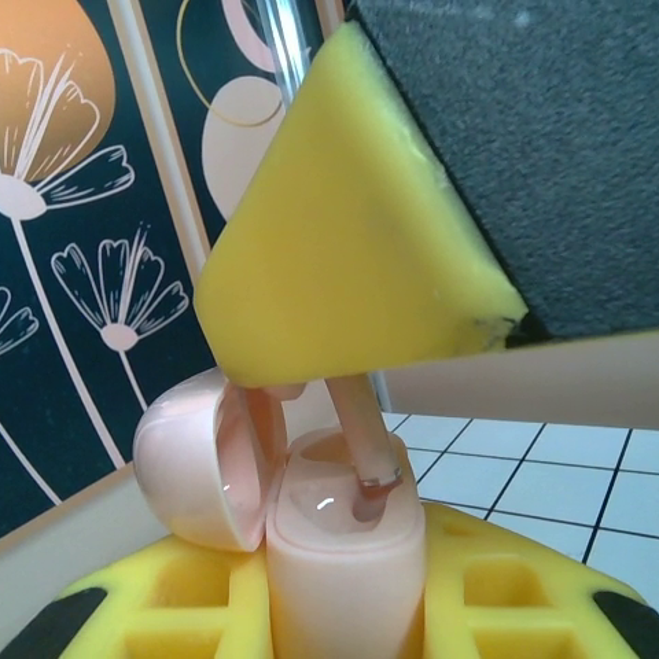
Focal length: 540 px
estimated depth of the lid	2.5 inches.
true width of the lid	0.8 inches.
